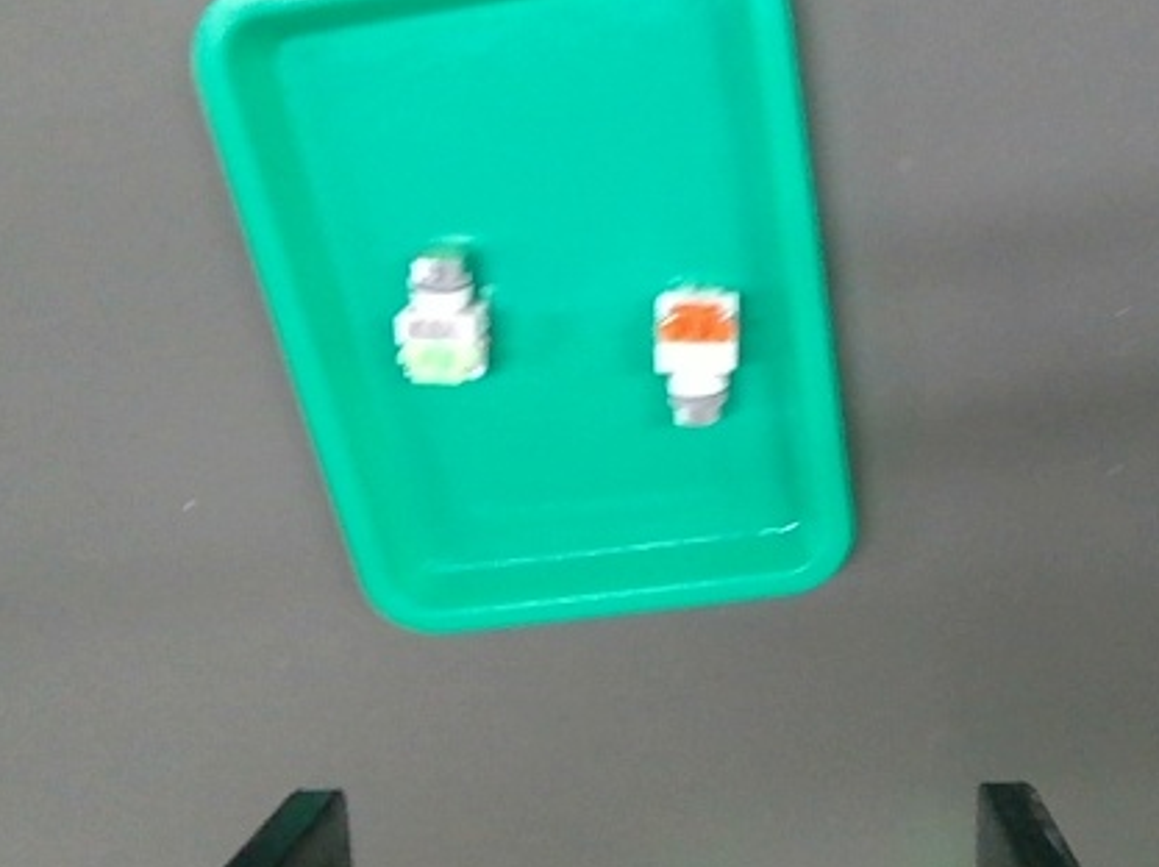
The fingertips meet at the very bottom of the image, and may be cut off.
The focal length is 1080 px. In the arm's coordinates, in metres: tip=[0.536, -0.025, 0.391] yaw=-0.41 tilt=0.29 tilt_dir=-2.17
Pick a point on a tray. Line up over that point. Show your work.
Tray: at (565, 579)
Going straight down, the gripper lands at: (758, 281)
Error right in the picture ≈ -0.108 m
Error up in the picture ≈ -0.165 m
Picture right, in the arm's axes = (cos(yaw), sin(yaw)) = (cos(-0.41), sin(-0.41)) = (0.917, -0.399)
Picture up, in the arm's axes = (-sin(yaw), cos(yaw)) = (0.399, 0.917)
Move = error right × picture right + error up × picture up = -0.108 × (0.917, -0.399) + (-0.165) × (0.399, 0.917) = (-0.165, -0.108) m
Goal = tip + move = (0.536, -0.025) + (-0.165, -0.108) = (0.371, -0.133) m
Length of the move = √((-0.165)² + (-0.108)²) = 0.197 m
Lined up already (within 0.02 m)? 0.197 ≥ 0.02, so no
